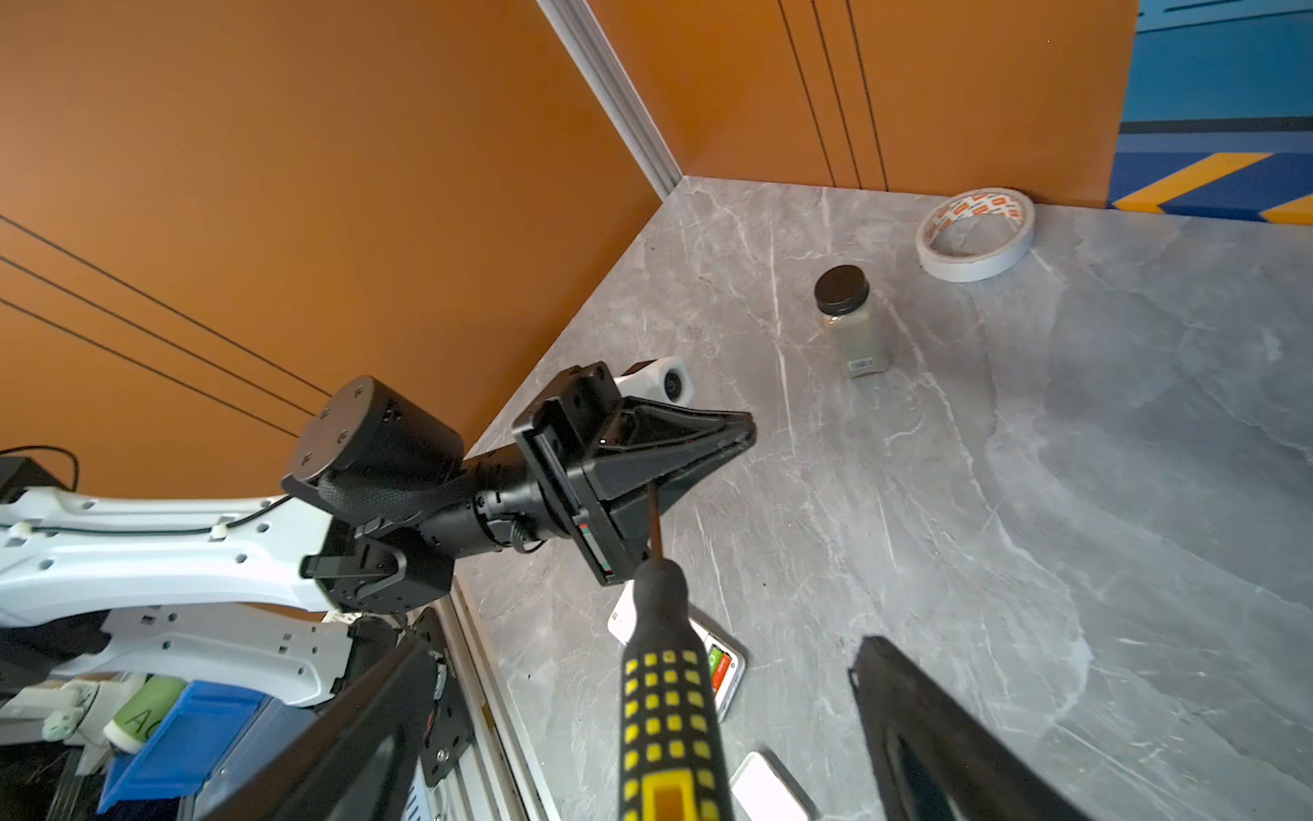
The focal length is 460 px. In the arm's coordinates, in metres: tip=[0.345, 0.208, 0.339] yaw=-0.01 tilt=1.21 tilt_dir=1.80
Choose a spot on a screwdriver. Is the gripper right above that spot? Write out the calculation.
Screwdriver: pixel (672, 757)
Spot straight below the gripper: (636, 661)
Offset right in the image ≈ 0.011 m
Offset up in the image ≈ -0.015 m
Image right, in the arm's axes = (cos(yaw), sin(yaw)) = (cos(-0.01), sin(-0.01)) = (1.000, -0.010)
Image up, in the arm's axes = (-sin(yaw), cos(yaw)) = (0.010, 1.000)
Move = offset right × image right + offset up × image up = 0.011 × (1.000, -0.010) + (-0.015) × (0.010, 1.000) = (0.011, -0.015) m
New position = tip + move = (0.345, 0.208) + (0.011, -0.015) = (0.356, 0.193) m
Distance to move = √(0.011² + (-0.015)²) = 0.019 m
Lined up (within 0.02 m)? 0.019 < 0.02, so yes
